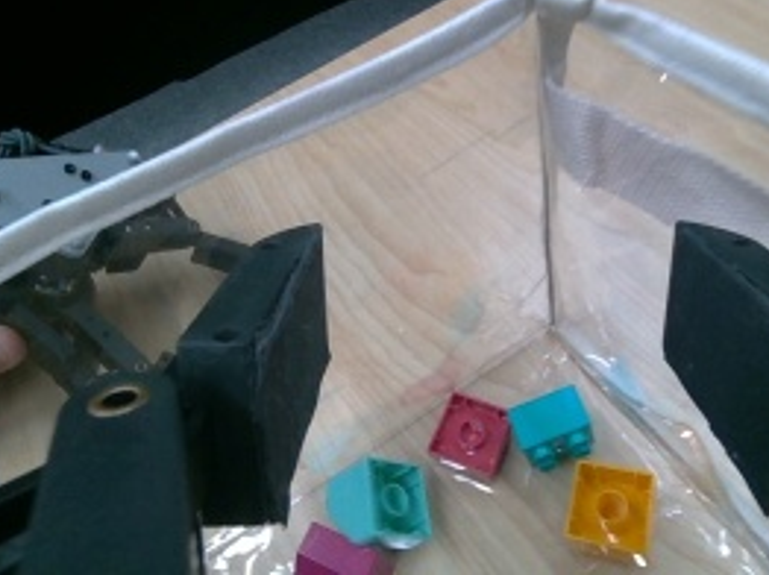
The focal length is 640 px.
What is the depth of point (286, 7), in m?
1.347
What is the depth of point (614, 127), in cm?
18.0
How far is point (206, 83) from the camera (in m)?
1.428
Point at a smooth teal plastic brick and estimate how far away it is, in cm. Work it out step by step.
Pixel: (377, 494)
Edge pixels: (327, 503), (427, 503)
Apparent size = 427 − 327 = 100 px
True size ≈ 4.2 cm
Distance from the camera = focal length × true size ÷ apparent size = 640 × 4.2 ÷ 100 = 26.9 cm
